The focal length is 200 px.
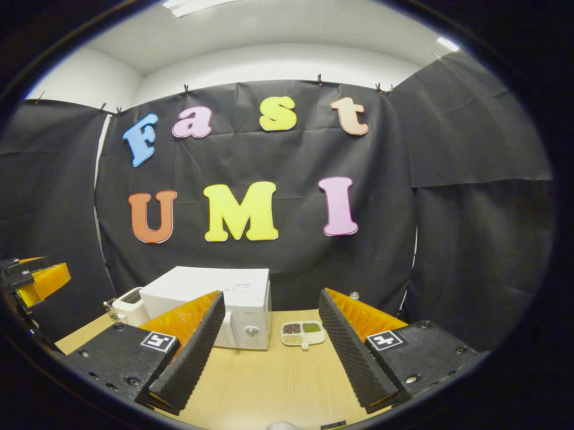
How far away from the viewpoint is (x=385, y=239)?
879 mm

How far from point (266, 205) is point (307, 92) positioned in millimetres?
790

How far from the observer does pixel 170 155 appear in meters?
0.827

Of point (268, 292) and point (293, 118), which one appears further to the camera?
point (293, 118)

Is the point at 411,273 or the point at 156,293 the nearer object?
the point at 156,293

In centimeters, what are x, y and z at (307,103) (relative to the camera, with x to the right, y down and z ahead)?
(13.4, -69.6, 88.8)

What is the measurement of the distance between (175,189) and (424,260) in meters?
1.343

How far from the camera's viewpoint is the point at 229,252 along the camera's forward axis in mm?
883

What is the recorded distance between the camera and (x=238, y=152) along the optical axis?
34.78 inches

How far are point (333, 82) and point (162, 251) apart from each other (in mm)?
1503

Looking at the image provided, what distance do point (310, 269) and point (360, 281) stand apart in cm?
29.1

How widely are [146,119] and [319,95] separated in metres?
1.037

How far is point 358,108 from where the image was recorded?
870mm

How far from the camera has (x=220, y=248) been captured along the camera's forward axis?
2.886ft

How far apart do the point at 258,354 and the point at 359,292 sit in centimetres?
64.3

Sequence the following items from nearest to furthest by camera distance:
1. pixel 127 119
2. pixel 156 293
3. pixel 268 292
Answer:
1. pixel 156 293
2. pixel 268 292
3. pixel 127 119

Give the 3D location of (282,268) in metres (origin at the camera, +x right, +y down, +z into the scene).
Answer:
(-0.018, 0.291, 0.889)

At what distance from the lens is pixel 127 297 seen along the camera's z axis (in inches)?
18.27

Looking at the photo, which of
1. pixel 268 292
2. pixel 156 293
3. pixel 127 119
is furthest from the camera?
pixel 127 119

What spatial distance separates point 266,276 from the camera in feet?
2.174

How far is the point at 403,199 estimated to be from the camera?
0.872m

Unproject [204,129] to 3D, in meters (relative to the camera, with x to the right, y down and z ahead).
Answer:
(-0.427, -0.528, 0.860)

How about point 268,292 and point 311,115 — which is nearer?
point 268,292
